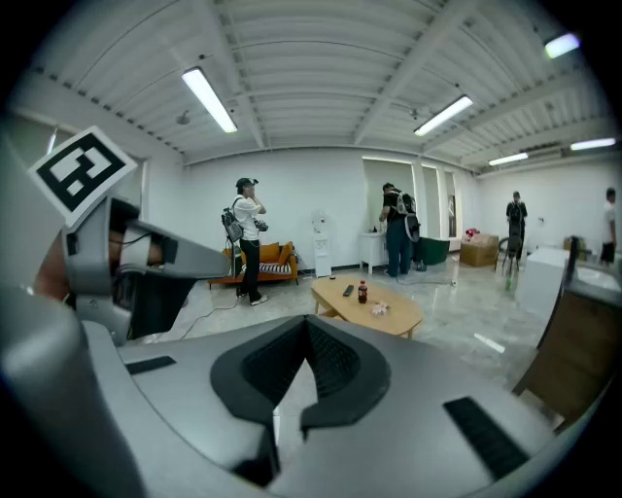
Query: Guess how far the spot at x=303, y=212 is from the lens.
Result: ~2.97 meters
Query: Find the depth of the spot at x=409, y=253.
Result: ~2.34 meters
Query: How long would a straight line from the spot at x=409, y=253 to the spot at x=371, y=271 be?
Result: ~0.79 meters
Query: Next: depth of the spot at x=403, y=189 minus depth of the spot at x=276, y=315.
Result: ~1.57 meters
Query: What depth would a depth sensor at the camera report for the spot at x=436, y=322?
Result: ~1.10 meters
